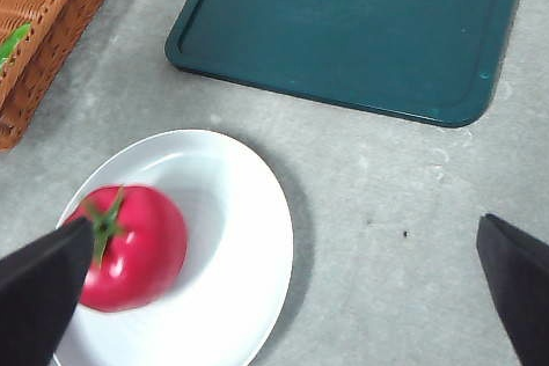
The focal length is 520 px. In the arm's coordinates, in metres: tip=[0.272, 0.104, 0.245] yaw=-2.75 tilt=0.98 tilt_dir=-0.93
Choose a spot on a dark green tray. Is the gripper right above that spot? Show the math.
Dark green tray: at (380, 21)
Where the gripper would land: (416, 356)
Error right in the picture ≈ 0.006 m (measured in the arm's xy plane; from this camera angle, the point appears left of the landing spot)
Error up in the picture ≈ 0.229 m
Picture right, in the arm's axes = (cos(yaw), sin(yaw)) = (cos(-2.75), sin(-2.75)) = (-0.924, -0.382)
Picture up, in the arm's axes = (-sin(yaw), cos(yaw)) = (0.382, -0.924)
Move = error right × picture right + error up × picture up = 0.006 × (-0.924, -0.382) + 0.229 × (0.382, -0.924) = (0.082, -0.214) m
New position = tip + move = (0.272, 0.104) + (0.082, -0.214) = (0.354, -0.110) m
Distance to move = √(0.082² + (-0.214)²) = 0.229 m
Lined up (within 0.02 m)? 0.229 ≥ 0.02, so no
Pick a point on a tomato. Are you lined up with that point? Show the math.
Tomato: at (140, 233)
Where the gripper would land: (416, 356)
Error right in the picture ≈ -0.143 m
Error up in the picture ≈ 0.062 m
Picture right, in the arm's axes = (cos(yaw), sin(yaw)) = (cos(-2.75), sin(-2.75)) = (-0.924, -0.382)
Picture up, in the arm's axes = (-sin(yaw), cos(yaw)) = (0.382, -0.924)
Move = error right × picture right + error up × picture up = -0.143 × (-0.924, -0.382) + 0.062 × (0.382, -0.924) = (0.156, -0.003) m
New position = tip + move = (0.272, 0.104) + (0.156, -0.003) = (0.428, 0.101) m
Distance to move = √(0.156² + (-0.003)²) = 0.156 m
Lined up (within 0.02 m)? 0.156 ≥ 0.02, so no
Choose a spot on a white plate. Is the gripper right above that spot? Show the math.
White plate: at (195, 337)
Where the gripper would land: (416, 356)
Error right in the picture ≈ -0.136 m
Error up in the picture ≈ 0.015 m
Picture right, in the arm's axes = (cos(yaw), sin(yaw)) = (cos(-2.75), sin(-2.75)) = (-0.924, -0.382)
Picture up, in the arm's axes = (-sin(yaw), cos(yaw)) = (0.382, -0.924)
Move = error right × picture right + error up × picture up = -0.136 × (-0.924, -0.382) + 0.015 × (0.382, -0.924) = (0.131, 0.038) m
New position = tip + move = (0.272, 0.104) + (0.131, 0.038) = (0.403, 0.142) m
Distance to move = √(0.131² + 0.038²) = 0.136 m
Lined up (within 0.02 m)? 0.136 ≥ 0.02, so no
